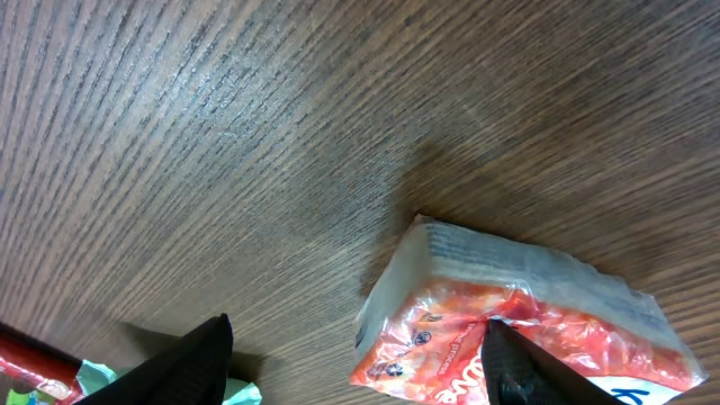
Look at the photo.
- what's the in-plane offset to the Haribo bag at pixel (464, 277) from the tool tip's line
Tell me briefly.
- Roughly 2.5 centimetres right and 2.0 centimetres up.
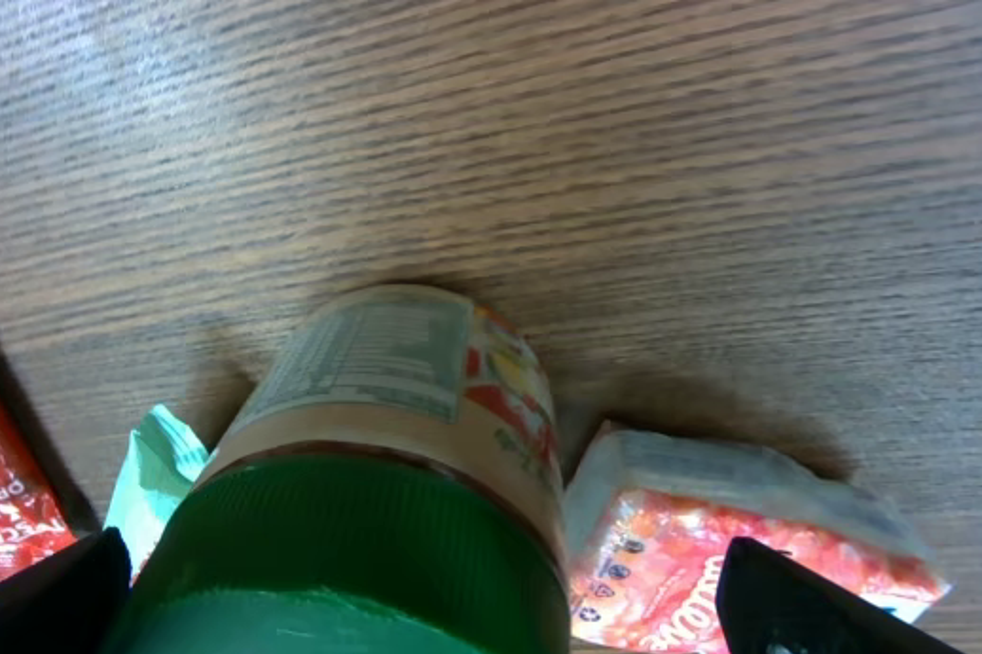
- what's the in-plane offset to the green-printed nutrition label from the tool tip's line
Tell me briefly.
- Roughly 0.8 centimetres left and 2.4 centimetres up.
